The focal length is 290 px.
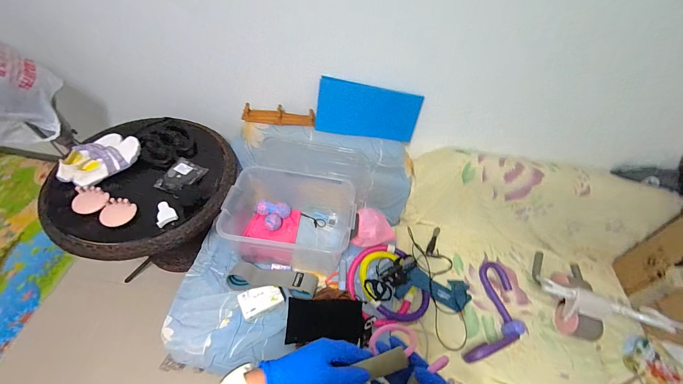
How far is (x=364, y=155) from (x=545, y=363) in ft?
3.211

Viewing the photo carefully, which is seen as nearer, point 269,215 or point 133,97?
point 269,215

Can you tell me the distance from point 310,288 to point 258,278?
18.7 cm

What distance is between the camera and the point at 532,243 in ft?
4.206

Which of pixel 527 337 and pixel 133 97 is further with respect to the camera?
pixel 133 97

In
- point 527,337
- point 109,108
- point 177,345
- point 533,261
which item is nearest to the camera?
point 177,345

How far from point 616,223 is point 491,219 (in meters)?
0.486

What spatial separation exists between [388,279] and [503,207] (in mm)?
557

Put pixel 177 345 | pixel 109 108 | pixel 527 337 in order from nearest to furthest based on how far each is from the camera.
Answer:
pixel 177 345 < pixel 527 337 < pixel 109 108

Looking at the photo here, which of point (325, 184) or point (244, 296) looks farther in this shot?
point (325, 184)

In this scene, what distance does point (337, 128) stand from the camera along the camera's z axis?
1.171 meters

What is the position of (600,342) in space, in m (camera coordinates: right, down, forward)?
(0.938, 0.545, 1.062)

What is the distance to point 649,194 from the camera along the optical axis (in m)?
1.114

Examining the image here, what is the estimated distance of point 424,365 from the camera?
0.394 m

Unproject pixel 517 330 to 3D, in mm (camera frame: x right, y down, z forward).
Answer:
(611, 481, 1018)

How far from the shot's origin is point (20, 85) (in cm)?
89.9

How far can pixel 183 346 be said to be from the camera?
92.4cm

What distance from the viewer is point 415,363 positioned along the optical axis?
0.400m

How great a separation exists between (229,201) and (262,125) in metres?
0.331

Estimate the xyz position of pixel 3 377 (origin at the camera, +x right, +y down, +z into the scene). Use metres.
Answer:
(-1.329, 0.731, 1.153)

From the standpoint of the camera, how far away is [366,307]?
3.428ft

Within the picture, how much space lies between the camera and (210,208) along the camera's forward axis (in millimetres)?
1025

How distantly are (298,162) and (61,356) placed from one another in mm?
1314
